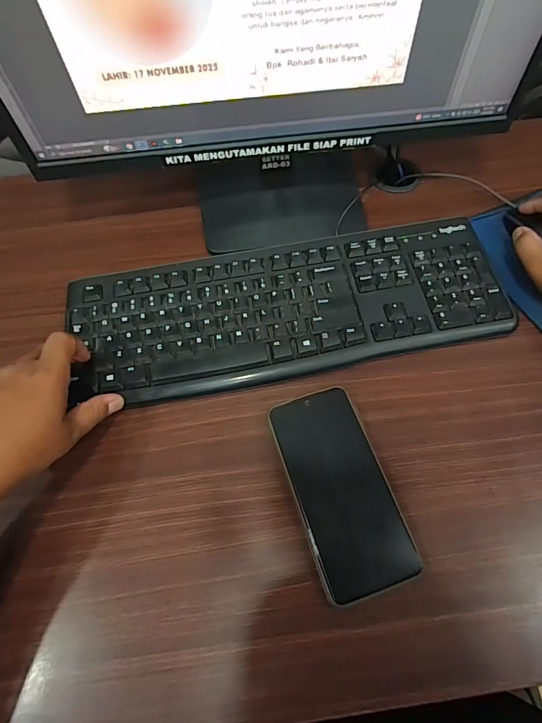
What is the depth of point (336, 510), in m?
0.332
